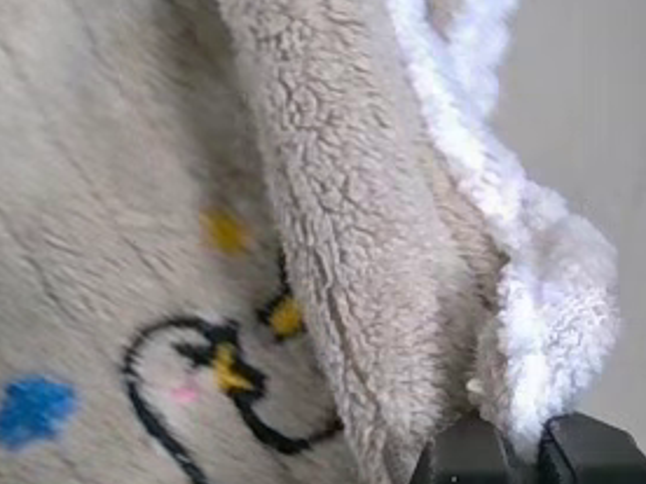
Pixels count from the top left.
Estimate depth: pixel 57,206. Measure in millimetres. Number only. Answer: 127
what depth is pixel 85,436 at
Measure in millimetres. Number only. Answer: 115
how far away is pixel 279,192 from the camera in this shot
Measure in millimetres. Number only. Answer: 115
Depth to pixel 452,160, please. Measure in millimetres. Number only. Answer: 112
Can you tell how far pixel 202,125 is from the camera, in millimetres? Number only. Answer: 128
Estimate, in the real 3D scene, the distance from pixel 202,125 to pixel 452,160. Measure in millimetres. Number only. Answer: 35
Depth estimate for pixel 242,342, please. Measure in millimetres. Number only. Answer: 116
I'd like the distance from the camera to pixel 76,344. Measure in millimetres. Number only. Answer: 120
